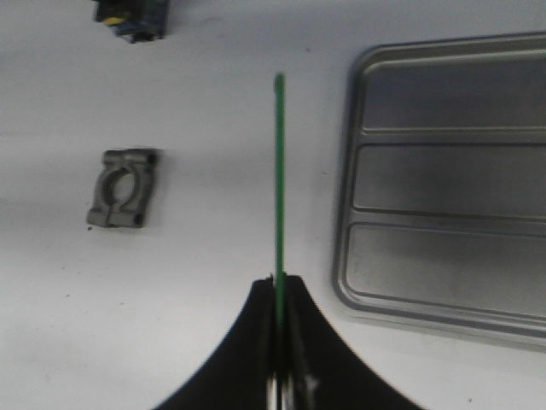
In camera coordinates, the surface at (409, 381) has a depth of 20.9 cm.
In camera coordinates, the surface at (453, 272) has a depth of 20.8 cm.
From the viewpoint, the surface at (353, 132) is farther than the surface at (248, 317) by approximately 14.8 cm.
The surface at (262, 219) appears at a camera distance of 25.5 cm.
